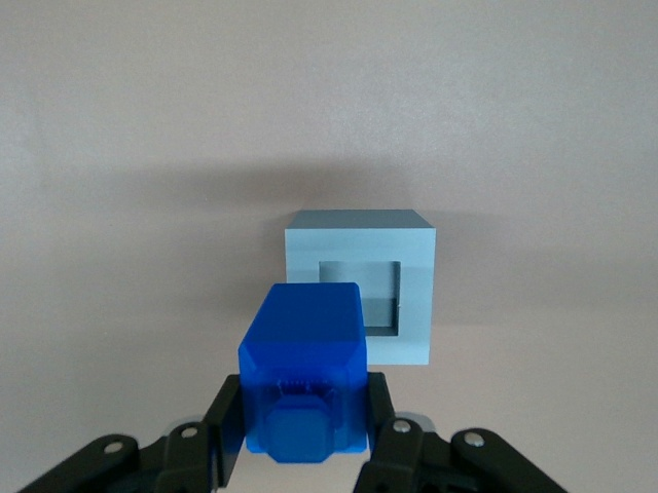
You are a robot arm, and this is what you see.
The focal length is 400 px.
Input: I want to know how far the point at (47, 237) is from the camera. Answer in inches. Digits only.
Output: 12.7
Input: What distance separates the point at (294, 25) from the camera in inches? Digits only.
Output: 11.1
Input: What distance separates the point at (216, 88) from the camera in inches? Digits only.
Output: 11.5
